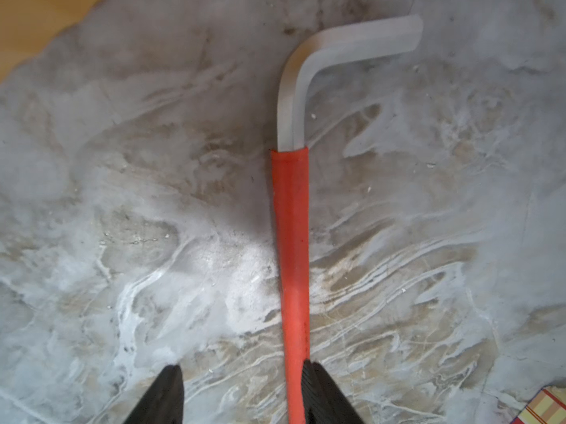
the red hex key @ x=293, y=246 lateral side relative to the gripper ... right
the red hex key @ x=293, y=246 approach depth from fingertips ... 3.5 centimetres
wrist-cam vertical offset from the tool axis to the red hex key @ x=293, y=246 ... 2.9 centimetres up
